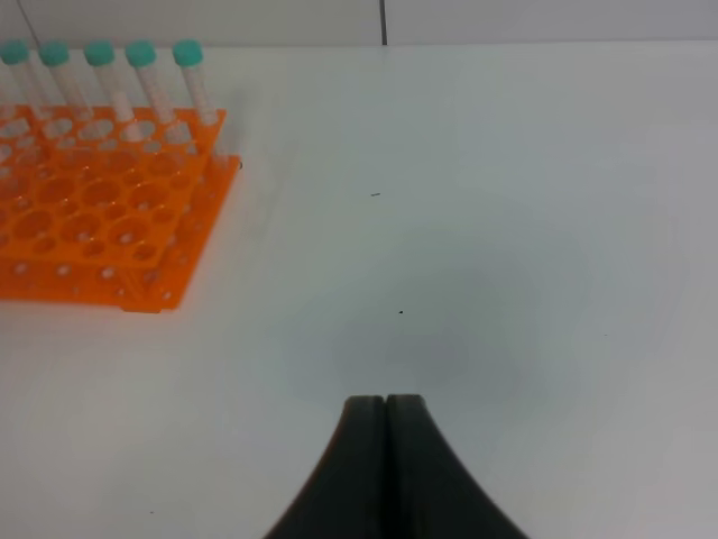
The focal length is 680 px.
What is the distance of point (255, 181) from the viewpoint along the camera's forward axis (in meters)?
0.581

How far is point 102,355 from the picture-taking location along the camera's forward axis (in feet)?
1.548

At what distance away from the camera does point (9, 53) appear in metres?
0.530

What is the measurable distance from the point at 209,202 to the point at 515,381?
0.272 m

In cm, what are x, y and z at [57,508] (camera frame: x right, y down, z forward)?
(-17.6, 13.8, 40.2)

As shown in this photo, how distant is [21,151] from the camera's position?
55.8cm

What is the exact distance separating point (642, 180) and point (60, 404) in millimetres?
460

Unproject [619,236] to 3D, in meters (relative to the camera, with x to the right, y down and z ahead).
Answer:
(0.192, -0.025, 0.510)

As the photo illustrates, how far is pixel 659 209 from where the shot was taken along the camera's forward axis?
1.724ft

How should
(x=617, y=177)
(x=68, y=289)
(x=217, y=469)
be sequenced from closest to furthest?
(x=217, y=469) → (x=68, y=289) → (x=617, y=177)

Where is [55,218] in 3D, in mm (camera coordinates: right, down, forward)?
(-211, -36, 477)

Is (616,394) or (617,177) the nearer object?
(616,394)

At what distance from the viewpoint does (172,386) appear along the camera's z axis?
45.1 cm

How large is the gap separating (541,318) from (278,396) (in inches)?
7.24

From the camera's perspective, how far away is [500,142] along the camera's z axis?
59.2 centimetres

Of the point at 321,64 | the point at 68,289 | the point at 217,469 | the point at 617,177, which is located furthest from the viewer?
the point at 321,64

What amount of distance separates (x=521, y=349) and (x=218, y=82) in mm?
416

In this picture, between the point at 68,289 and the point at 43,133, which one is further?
the point at 43,133

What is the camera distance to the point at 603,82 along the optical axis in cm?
63.7

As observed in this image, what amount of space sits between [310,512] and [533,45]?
679 mm

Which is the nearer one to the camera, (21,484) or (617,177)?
(21,484)

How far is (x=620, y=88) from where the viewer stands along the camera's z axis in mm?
630

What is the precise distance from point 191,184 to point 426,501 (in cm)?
44.4
